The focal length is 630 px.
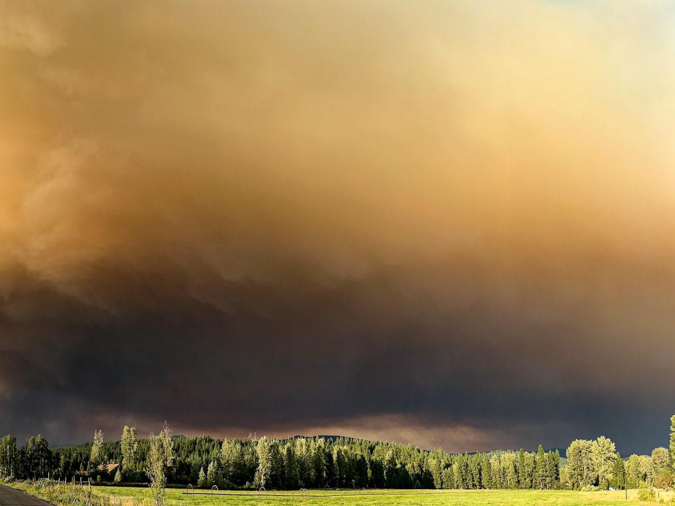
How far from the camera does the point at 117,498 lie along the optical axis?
6895 cm

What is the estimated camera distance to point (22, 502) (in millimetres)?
66072

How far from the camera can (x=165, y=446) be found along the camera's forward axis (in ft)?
223

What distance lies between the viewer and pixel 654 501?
73849mm

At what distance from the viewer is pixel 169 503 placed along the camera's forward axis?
71.6 meters
